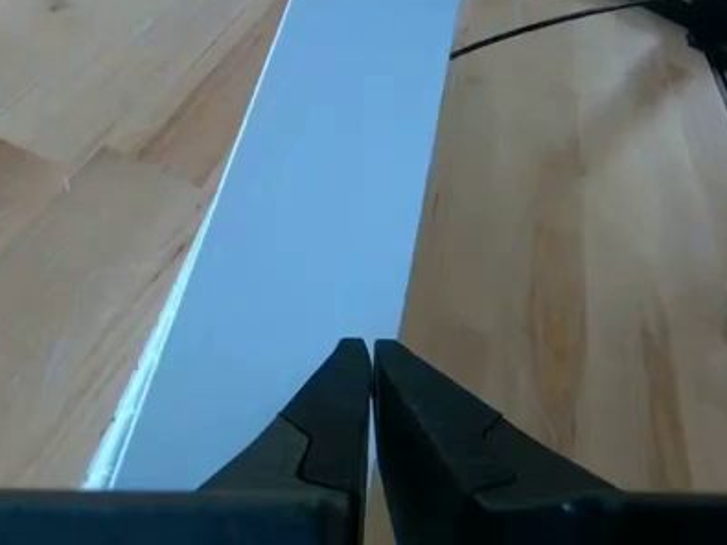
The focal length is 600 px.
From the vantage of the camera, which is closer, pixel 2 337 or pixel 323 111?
pixel 323 111

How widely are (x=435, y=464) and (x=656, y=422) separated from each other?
223mm

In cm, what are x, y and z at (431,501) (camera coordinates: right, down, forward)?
(0.8, 2.7, 7.0)

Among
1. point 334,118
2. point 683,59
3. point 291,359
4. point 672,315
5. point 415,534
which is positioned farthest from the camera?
point 683,59

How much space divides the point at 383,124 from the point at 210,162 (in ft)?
0.411

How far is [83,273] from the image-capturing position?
0.196 meters

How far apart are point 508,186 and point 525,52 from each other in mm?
171

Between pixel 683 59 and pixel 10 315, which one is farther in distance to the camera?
pixel 683 59

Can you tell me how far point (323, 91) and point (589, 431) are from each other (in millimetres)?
171

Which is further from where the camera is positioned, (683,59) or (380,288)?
(683,59)

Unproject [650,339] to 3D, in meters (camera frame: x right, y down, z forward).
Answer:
(0.132, 0.031, 0.289)

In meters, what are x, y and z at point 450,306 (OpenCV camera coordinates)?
(0.035, 0.014, 0.252)

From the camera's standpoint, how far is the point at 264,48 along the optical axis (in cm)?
31.9

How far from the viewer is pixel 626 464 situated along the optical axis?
0.237 m

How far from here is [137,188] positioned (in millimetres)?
227

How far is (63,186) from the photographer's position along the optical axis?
0.701ft

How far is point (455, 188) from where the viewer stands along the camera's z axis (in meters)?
0.304

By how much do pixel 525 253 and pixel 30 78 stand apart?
237mm

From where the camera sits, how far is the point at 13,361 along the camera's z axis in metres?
0.169

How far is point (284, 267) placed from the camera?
124 millimetres

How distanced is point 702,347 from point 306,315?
9.87 inches

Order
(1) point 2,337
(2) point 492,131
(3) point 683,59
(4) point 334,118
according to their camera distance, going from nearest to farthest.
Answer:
(4) point 334,118 < (1) point 2,337 < (2) point 492,131 < (3) point 683,59

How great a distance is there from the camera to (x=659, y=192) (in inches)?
14.99
